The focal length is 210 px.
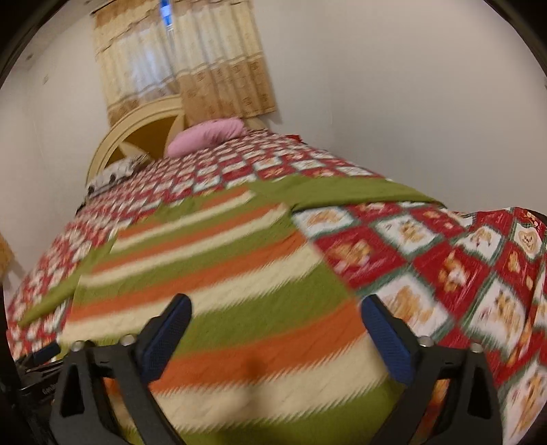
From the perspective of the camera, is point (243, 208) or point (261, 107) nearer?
point (243, 208)

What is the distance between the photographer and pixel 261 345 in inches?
6.49

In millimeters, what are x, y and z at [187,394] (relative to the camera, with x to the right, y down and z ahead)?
(-74, 135, 129)

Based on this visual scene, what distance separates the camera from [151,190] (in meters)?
0.723

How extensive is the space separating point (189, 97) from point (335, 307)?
1.888 meters

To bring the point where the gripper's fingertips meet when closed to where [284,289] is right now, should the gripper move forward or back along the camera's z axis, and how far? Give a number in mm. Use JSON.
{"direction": "forward", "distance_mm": 79}

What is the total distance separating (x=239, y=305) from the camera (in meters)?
0.203

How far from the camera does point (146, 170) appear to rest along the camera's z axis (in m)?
1.260

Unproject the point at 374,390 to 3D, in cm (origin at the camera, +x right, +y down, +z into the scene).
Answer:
(7.3, 11.3, 11.0)

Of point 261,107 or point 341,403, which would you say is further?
point 261,107

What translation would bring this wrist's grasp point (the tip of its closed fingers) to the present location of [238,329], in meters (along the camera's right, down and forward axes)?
(-0.036, 0.051, 0.052)

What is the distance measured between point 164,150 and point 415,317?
197.5 centimetres

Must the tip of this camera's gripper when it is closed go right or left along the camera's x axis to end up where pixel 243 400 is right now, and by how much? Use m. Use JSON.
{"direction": "left", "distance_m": 0.026}

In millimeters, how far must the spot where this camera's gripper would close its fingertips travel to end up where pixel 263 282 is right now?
96

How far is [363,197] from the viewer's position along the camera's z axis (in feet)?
1.136

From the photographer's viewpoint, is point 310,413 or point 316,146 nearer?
point 310,413

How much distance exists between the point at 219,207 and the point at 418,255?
36.9 centimetres

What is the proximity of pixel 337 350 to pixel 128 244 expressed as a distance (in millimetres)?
447

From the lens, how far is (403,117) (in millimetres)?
1003

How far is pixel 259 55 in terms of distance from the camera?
135.4cm

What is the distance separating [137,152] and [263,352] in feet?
6.508

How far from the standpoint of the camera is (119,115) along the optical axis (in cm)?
125.1

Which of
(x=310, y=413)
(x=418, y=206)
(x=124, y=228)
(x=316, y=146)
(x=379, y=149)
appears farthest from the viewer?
(x=316, y=146)

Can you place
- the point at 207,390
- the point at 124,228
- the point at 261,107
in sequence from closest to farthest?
the point at 207,390
the point at 124,228
the point at 261,107

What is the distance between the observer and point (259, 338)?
6.71 inches

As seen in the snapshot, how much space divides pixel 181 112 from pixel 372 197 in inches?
69.43

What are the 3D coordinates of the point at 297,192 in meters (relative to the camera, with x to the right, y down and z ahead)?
(0.044, -0.084, 0.401)
